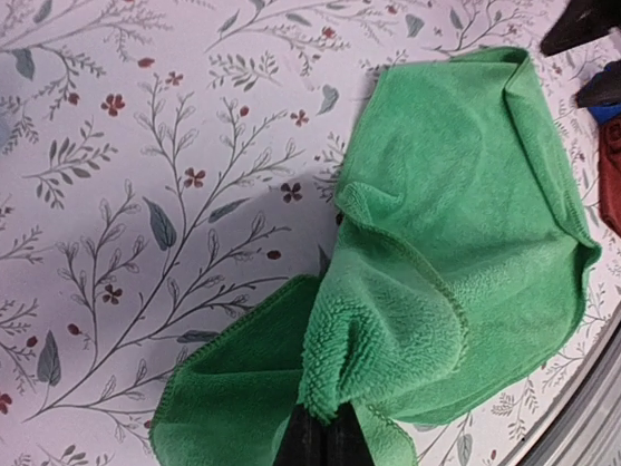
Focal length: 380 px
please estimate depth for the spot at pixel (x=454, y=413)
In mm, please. 235 mm
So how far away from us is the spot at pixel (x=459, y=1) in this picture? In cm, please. 33.2 cm
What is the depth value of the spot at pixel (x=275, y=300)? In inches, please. 8.6 in
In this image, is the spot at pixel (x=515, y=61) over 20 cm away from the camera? yes
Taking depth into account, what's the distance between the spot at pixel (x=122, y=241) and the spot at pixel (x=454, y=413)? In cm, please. 24.7 cm
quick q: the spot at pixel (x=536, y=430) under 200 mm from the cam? no
